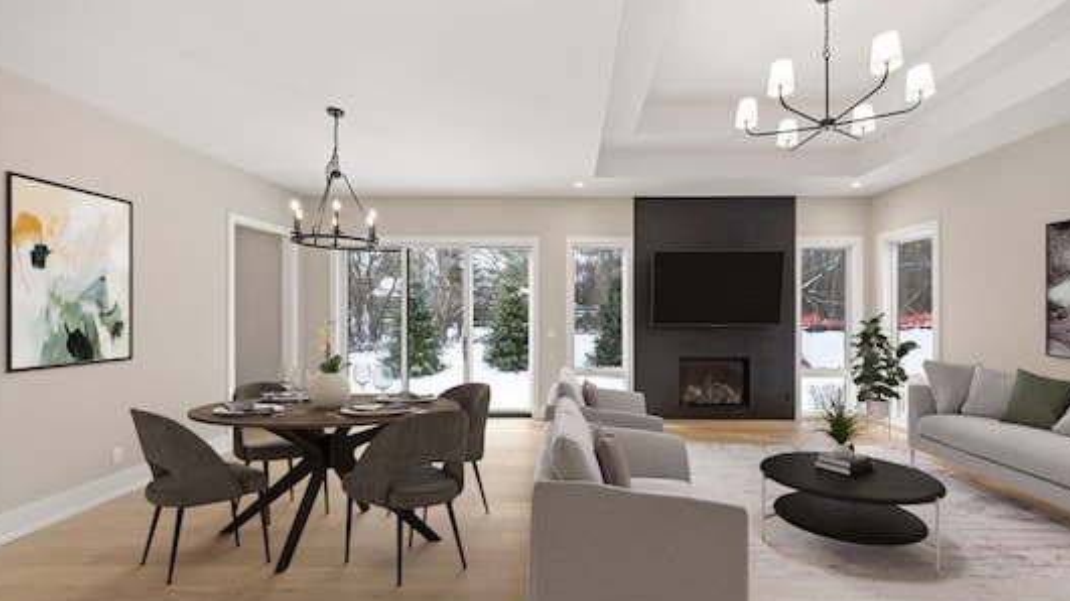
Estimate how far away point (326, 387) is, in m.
3.137
